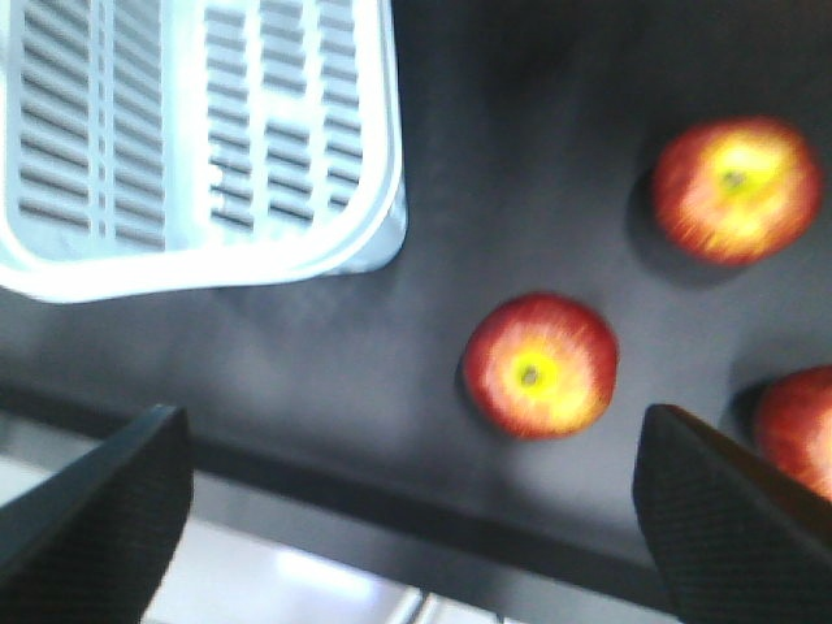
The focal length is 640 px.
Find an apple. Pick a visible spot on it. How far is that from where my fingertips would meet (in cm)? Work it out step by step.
Where the fingertips would meet: pixel (413, 451), depth ≈ 12.0 cm
Apple: pixel (541, 356), depth ≈ 31.1 cm
Forward = object depth − fingertip depth = 31.1 − 12.0 = 19.1 cm
Right of the fingertips ≈ 6.2 cm
Down from the fingertips ≈ 0.2 cm
Total distance = √(forward² + right² + down²) = √(19.1² + 6.2² + 0.2²) = 20.1 cm
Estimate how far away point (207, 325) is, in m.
0.420
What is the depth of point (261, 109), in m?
0.430
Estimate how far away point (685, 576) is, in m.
0.100
